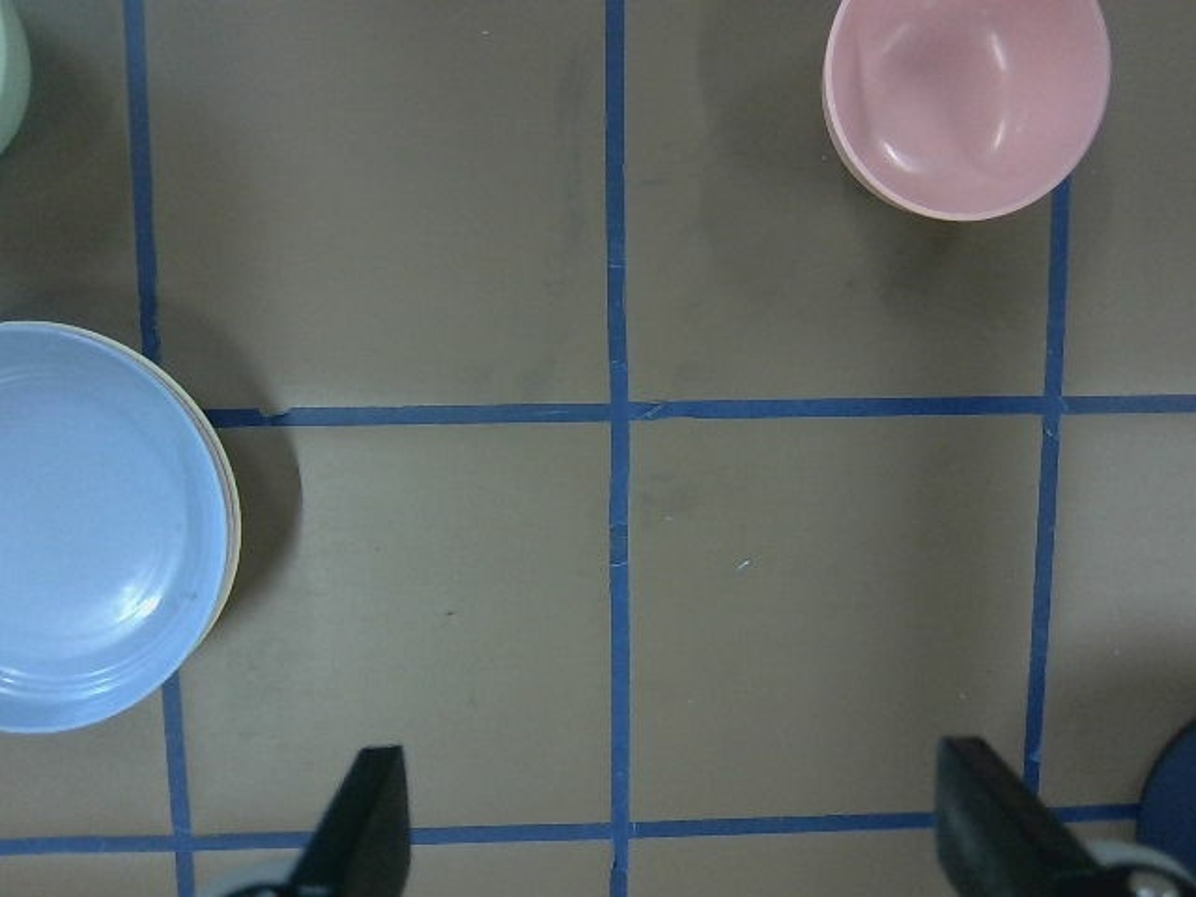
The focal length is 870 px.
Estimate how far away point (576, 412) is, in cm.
47.0
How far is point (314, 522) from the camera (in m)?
0.472
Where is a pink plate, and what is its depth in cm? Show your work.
Position in the image: (961, 103)
Opposite edges: (825, 110), (1103, 110)
Size in the image = 1103 − 825 = 278 px
True size ≈ 13.4 cm
Distance from the camera = focal length × true size ÷ size in the image = 870 × 13.4 ÷ 278 = 41.9 cm
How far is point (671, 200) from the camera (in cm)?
45.9
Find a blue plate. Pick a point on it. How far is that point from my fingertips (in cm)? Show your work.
Where the fingertips would meet: pixel (665, 761), depth ≈ 16.0 cm
Blue plate: pixel (118, 494), depth ≈ 46.1 cm
Forward = object depth − fingertip depth = 46.1 − 16.0 = 30.1 cm
Right of the fingertips ≈ -26.8 cm
Down from the fingertips ≈ -3.3 cm
Straight-line distance = √(forward² + right² + down²) = √(30.1² + (-26.8)² + (-3.3)²) = 40.4 cm
